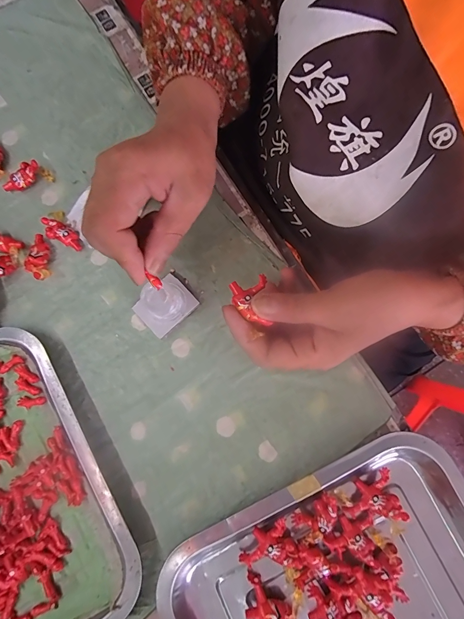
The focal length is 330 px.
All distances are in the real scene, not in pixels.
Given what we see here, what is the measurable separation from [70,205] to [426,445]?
395 mm

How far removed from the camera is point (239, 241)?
1.059ft

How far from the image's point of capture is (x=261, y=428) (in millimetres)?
292

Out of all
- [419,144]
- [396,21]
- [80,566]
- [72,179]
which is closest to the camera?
[396,21]

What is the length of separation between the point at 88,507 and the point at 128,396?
0.096 meters

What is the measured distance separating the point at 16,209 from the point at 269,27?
302 mm

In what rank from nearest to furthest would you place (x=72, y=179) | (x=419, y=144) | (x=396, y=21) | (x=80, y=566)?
(x=396, y=21) → (x=419, y=144) → (x=80, y=566) → (x=72, y=179)

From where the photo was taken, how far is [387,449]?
270mm

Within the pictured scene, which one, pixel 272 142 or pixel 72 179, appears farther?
pixel 72 179

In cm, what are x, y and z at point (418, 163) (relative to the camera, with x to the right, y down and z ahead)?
(13.1, -10.3, 22.8)

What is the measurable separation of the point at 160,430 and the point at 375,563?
205mm

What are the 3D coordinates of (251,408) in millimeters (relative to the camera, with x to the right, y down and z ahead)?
(18, 90, 296)

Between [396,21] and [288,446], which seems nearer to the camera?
[396,21]

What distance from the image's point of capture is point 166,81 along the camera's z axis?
0.858ft

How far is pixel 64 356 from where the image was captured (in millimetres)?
305

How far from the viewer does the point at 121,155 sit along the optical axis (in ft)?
0.668

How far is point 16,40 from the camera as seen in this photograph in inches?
14.05

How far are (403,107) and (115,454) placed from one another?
1.141ft

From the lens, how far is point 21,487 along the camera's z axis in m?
0.279

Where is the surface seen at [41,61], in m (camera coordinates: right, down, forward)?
(-0.207, -0.269, 0.353)

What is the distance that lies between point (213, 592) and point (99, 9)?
1.930 ft

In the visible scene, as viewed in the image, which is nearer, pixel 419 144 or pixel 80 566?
pixel 419 144

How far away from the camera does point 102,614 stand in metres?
0.250
